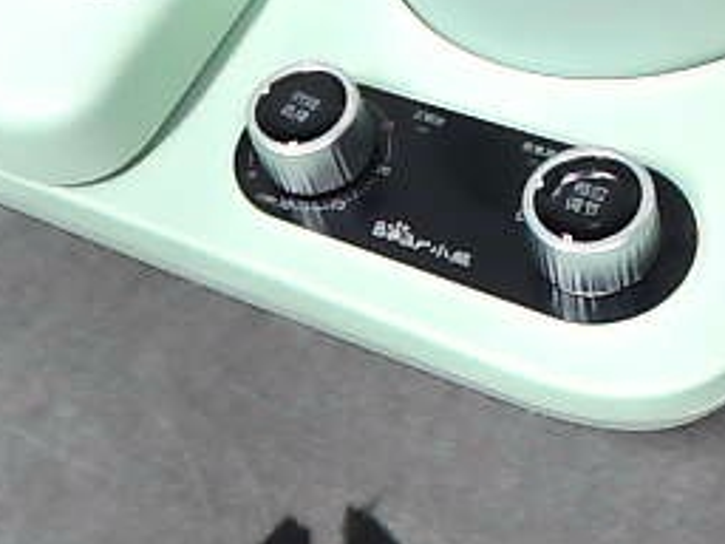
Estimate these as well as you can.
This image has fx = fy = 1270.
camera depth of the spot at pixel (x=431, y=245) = 34.3 centimeters
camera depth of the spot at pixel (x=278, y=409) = 39.1 centimeters
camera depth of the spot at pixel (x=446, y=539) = 35.8 centimeters
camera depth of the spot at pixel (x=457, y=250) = 34.0 centimeters
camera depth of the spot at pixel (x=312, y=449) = 38.1 centimeters
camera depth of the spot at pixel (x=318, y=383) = 39.3 centimeters
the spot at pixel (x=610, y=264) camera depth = 31.6 centimeters
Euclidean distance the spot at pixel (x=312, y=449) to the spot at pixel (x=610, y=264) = 11.4 centimeters
